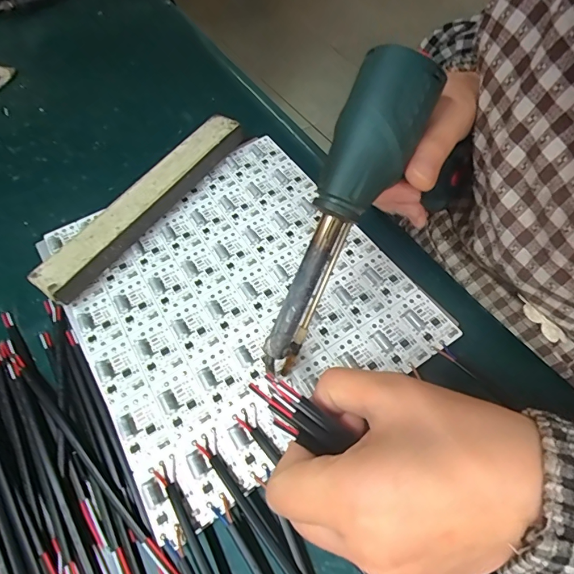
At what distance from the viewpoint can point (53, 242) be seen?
1.012 feet

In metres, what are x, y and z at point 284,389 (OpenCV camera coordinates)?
(-0.001, 0.048, 0.189)

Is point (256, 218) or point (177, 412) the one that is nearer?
point (177, 412)

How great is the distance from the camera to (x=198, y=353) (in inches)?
10.13

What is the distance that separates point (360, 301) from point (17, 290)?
0.255 meters

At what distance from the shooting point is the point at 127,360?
0.257 m

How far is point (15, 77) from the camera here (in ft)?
1.511

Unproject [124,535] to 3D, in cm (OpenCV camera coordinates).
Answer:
(-8.4, 12.8, 21.1)

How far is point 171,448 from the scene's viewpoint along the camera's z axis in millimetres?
228

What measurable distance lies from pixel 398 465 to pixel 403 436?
13 millimetres

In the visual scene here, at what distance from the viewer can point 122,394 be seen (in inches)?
9.70

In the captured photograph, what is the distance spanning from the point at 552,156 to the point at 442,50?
145mm

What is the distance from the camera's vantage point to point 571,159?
184 mm

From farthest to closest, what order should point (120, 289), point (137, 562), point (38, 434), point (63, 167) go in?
point (63, 167) > point (120, 289) > point (38, 434) > point (137, 562)

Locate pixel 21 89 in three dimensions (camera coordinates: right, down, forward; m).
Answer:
(-0.299, -0.222, 0.450)

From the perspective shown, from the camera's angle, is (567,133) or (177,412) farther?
(177,412)

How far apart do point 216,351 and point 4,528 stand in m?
0.138

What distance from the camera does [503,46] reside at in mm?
205

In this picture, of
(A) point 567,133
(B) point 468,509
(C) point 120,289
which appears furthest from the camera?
(C) point 120,289

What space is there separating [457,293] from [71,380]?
0.265m

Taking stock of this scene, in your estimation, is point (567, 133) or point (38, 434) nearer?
point (567, 133)

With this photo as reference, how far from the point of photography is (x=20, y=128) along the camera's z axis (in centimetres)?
41.2

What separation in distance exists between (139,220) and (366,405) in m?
0.209
